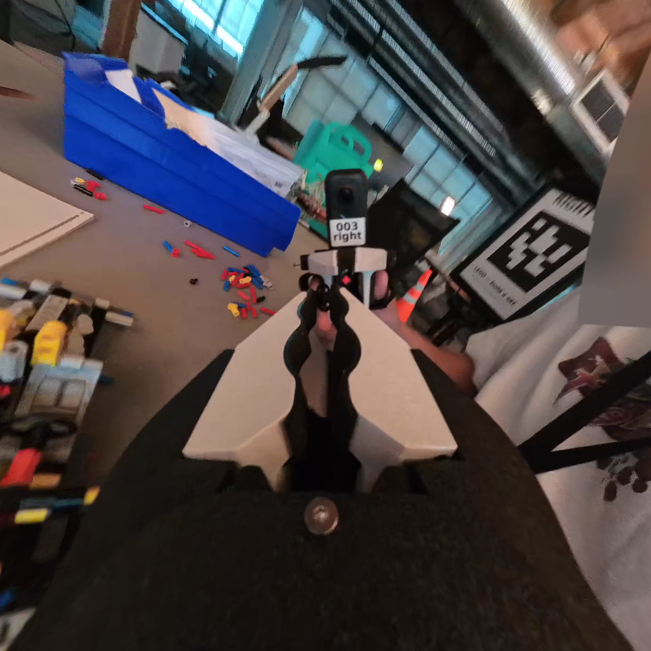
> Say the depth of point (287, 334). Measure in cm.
10.3 cm
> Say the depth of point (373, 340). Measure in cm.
10.1 cm
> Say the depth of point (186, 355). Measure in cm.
22.8 cm
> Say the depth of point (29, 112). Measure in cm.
34.5 cm
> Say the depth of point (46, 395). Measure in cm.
12.9 cm
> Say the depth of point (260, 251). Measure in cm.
45.2 cm
